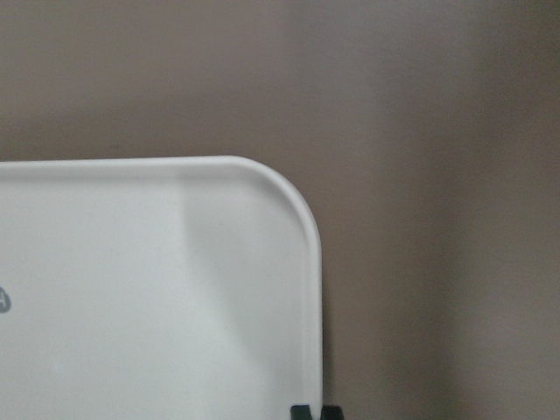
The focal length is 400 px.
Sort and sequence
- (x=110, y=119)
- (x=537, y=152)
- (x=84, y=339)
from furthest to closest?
(x=110, y=119), (x=84, y=339), (x=537, y=152)

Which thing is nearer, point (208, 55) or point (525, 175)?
point (525, 175)

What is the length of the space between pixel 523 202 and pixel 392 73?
0.093 m

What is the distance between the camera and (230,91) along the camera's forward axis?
23.2 cm

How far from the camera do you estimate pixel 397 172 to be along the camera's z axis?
8.46 inches

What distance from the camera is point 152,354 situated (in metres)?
0.223

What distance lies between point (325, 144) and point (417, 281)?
89 mm

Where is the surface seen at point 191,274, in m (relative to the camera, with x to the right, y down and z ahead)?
(-0.049, 0.036, 0.220)

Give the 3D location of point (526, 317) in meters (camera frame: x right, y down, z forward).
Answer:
(0.126, 0.056, 0.208)

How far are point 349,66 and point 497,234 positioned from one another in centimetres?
11.6

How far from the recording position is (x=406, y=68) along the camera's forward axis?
0.208 meters

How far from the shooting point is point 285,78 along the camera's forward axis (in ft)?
0.733

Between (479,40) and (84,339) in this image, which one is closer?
(479,40)

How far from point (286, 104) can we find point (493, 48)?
0.107 meters

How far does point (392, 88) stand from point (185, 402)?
0.201 metres

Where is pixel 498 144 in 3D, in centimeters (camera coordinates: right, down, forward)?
(10.8, -3.2, 20.2)

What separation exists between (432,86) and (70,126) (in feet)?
0.720

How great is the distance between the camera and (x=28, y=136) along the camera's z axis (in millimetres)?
268

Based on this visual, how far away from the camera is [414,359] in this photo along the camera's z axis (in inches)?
8.80

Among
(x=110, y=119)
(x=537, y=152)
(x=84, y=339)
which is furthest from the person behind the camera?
(x=110, y=119)

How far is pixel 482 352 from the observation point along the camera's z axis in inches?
8.45

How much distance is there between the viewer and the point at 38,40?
258mm

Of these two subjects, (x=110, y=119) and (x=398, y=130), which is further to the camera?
(x=110, y=119)
